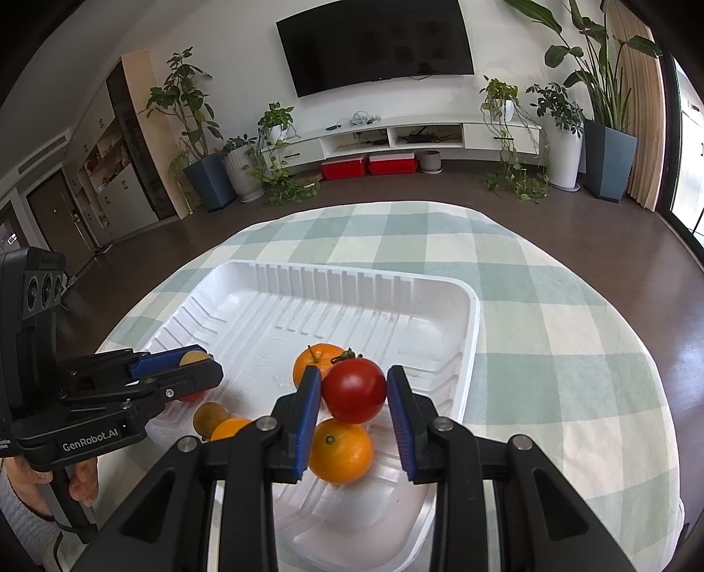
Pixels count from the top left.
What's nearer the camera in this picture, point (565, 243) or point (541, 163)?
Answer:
point (565, 243)
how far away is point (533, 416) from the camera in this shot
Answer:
approximately 0.133 meters
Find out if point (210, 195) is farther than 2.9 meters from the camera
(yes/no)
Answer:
no
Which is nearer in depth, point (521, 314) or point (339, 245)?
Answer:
point (521, 314)
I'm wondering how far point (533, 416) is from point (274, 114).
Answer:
approximately 2.325 meters
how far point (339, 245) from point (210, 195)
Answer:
approximately 2.482 meters
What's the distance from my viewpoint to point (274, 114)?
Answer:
approximately 1.678 meters
